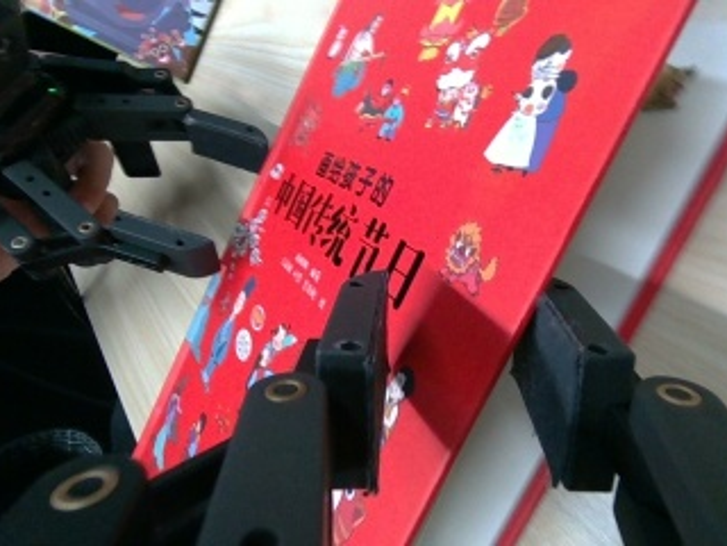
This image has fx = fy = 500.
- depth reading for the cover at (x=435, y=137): 5.0 inches
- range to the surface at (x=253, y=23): 11.8 inches
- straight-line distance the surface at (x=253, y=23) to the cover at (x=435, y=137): 8.8 inches
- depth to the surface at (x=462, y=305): 3.9 inches
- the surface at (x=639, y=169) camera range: 4.9 inches
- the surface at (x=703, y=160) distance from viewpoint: 4.5 inches
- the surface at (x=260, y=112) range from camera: 10.6 inches
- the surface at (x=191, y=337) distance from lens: 9.3 inches
